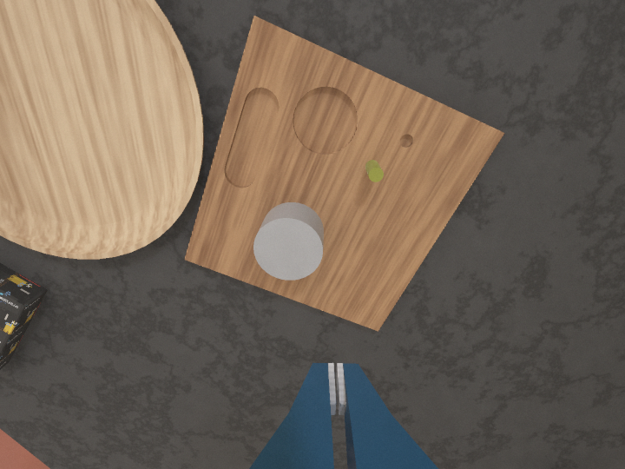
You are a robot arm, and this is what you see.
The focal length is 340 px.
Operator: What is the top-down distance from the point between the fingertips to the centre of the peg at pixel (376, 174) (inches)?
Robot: 2.0 in
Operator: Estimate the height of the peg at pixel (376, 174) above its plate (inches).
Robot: 1.0 in
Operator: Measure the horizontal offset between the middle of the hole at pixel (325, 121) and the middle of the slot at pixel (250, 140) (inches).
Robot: 2.2 in
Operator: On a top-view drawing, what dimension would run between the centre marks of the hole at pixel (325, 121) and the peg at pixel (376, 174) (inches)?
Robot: 1.9 in
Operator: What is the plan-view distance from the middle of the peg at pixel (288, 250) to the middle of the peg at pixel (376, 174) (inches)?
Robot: 3.2 in
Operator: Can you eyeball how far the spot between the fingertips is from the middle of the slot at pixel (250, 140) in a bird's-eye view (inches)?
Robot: 3.4 in
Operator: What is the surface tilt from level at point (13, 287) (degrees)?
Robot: 90 degrees
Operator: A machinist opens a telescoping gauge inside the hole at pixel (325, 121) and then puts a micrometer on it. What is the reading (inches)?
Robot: 1.8 in
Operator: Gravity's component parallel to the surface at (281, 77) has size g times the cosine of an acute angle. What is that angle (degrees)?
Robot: 90 degrees
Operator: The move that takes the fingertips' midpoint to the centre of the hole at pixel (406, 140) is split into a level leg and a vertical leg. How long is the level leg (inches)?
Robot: 3.2 in
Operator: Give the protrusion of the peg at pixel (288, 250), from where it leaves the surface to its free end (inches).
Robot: 1.3 in
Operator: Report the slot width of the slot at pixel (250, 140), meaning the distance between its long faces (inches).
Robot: 1.0 in
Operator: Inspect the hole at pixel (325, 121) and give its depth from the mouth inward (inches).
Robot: 0.2 in
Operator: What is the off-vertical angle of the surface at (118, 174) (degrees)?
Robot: 90 degrees
